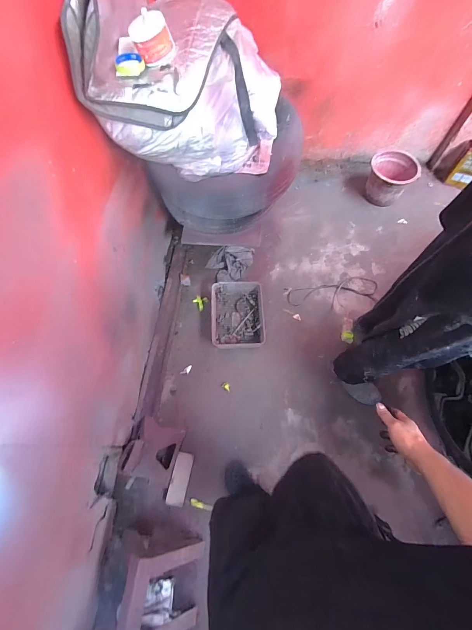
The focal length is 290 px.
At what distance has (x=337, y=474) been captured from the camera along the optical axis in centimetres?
67.9

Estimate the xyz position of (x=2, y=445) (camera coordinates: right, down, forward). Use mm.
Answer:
(-502, 281, 623)

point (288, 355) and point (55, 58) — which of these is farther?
point (288, 355)

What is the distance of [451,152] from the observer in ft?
5.586

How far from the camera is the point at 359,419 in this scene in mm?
1281

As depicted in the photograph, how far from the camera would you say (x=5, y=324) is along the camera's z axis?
2.049 feet

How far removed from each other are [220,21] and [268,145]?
0.380 m

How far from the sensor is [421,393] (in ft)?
4.303

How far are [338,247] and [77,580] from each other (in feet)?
6.033

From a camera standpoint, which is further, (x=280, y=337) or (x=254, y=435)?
(x=280, y=337)

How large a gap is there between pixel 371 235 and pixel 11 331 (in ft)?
5.653

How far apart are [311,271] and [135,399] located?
1.130m

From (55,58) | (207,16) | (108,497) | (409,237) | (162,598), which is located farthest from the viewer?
(409,237)

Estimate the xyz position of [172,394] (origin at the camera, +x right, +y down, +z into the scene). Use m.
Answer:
(-0.308, 0.381, 1.397)

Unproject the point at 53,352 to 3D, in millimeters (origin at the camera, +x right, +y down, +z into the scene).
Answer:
(-493, 101, 784)

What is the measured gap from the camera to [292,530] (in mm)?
531

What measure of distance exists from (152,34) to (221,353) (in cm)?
117.6

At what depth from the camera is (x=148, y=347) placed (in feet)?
4.691

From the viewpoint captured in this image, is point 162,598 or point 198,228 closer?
point 162,598

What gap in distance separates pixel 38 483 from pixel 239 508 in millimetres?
518

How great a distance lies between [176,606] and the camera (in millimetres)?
980

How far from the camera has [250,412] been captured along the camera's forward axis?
1357mm

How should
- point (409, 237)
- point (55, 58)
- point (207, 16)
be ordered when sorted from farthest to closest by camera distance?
point (409, 237)
point (207, 16)
point (55, 58)
